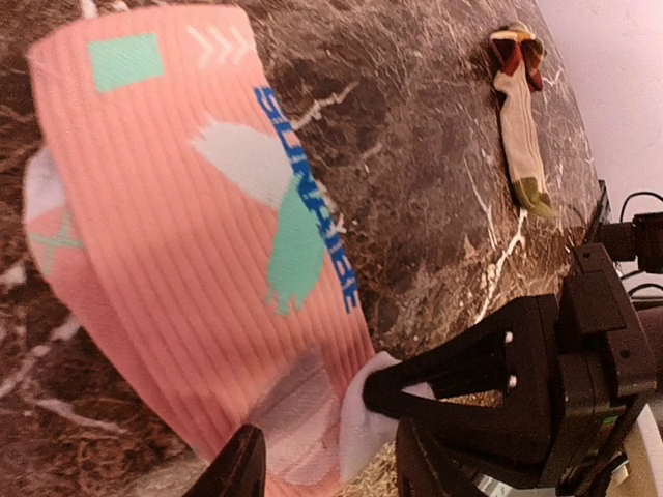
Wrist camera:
Is the sock at x=194, y=254 found on the right side of the jaws from the camera's view?
no
How far does the hand need to go straight ahead to be even with the sock at x=194, y=254 in cm?
4.0
